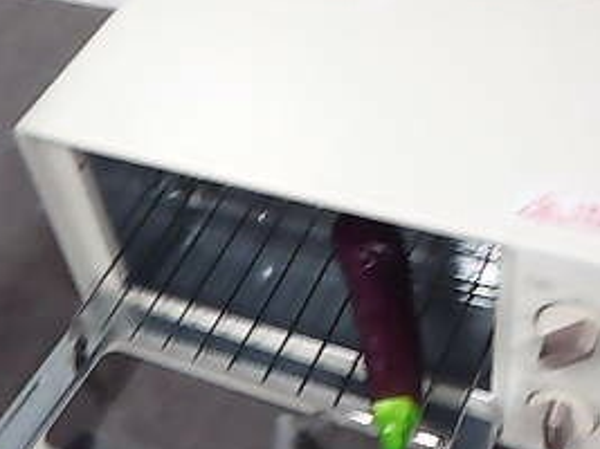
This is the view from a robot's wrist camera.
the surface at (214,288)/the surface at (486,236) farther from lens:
the surface at (214,288)
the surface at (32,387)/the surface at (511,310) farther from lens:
the surface at (32,387)
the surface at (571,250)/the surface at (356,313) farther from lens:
the surface at (356,313)
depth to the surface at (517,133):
54.1 cm
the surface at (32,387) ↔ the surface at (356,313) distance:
22.5 cm
